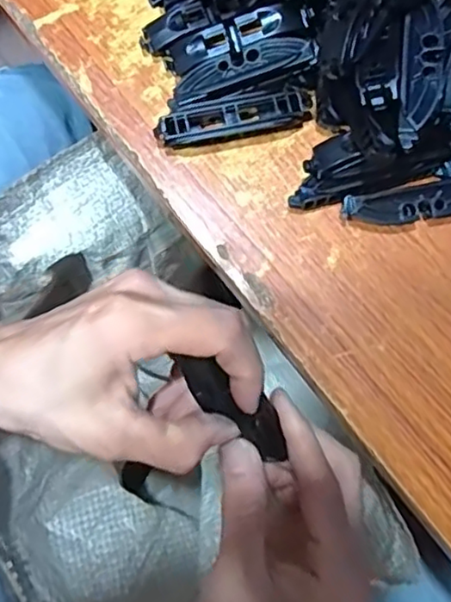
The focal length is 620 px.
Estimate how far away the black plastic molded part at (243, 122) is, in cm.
33.3
